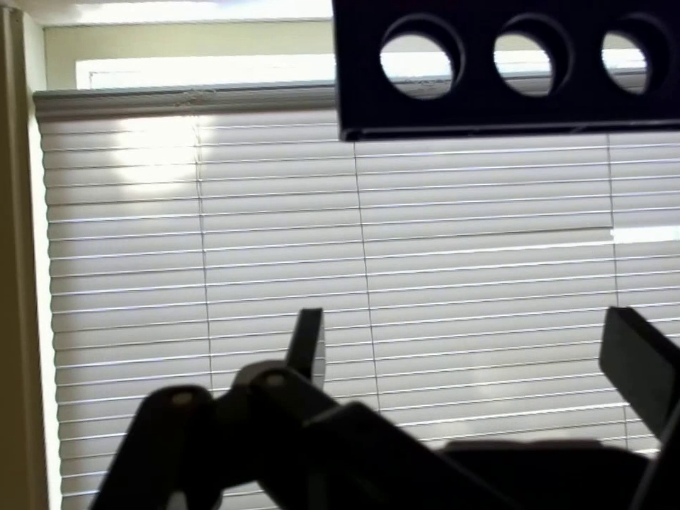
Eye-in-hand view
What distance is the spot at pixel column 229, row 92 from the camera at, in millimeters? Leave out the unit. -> 629
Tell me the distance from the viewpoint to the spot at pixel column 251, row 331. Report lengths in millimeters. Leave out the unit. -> 631
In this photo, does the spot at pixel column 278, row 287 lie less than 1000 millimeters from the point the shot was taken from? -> Yes.
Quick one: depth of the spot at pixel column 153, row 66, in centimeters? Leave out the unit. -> 67
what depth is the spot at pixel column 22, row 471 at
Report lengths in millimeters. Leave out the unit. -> 592
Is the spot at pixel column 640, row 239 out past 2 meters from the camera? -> No.
